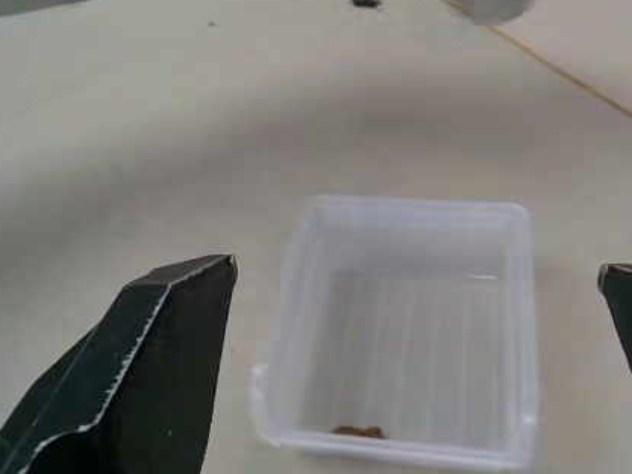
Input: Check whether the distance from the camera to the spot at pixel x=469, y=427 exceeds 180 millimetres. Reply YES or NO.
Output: YES.
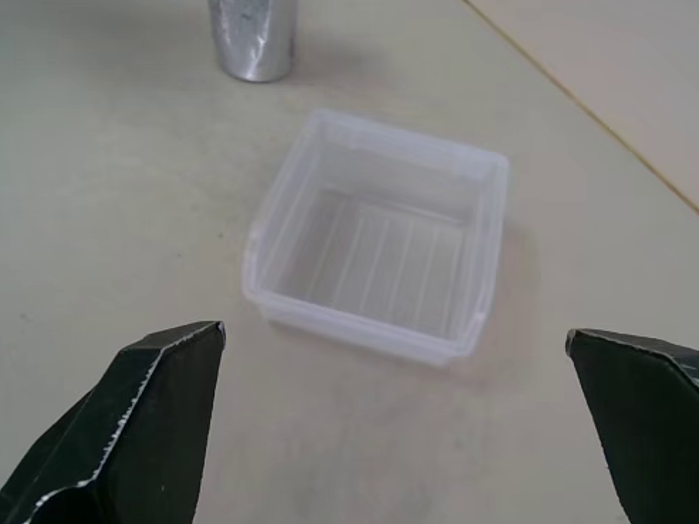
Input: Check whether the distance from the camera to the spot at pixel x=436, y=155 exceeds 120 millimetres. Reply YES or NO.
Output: YES.
